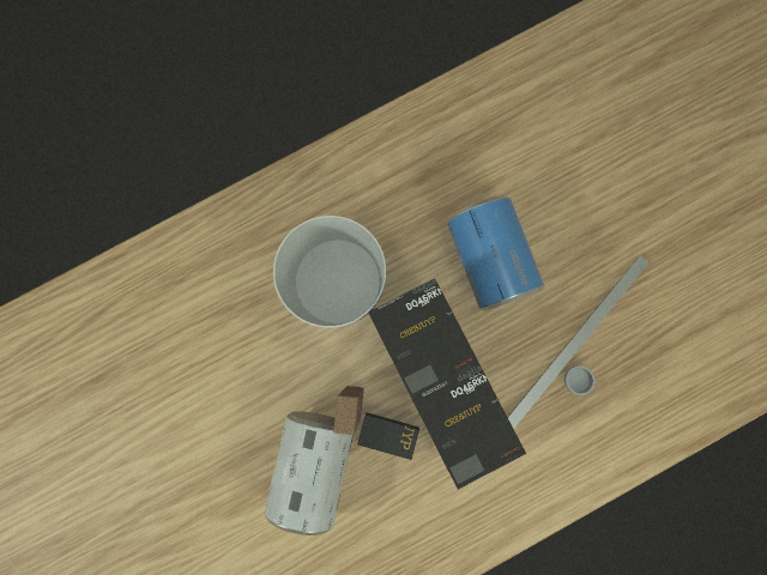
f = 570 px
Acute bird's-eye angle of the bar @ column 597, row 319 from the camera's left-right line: 50 deg
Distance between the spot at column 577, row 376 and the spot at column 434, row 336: 22 cm
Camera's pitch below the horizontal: 84 deg
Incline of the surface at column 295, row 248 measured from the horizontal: 86 deg
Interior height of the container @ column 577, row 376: 1 cm
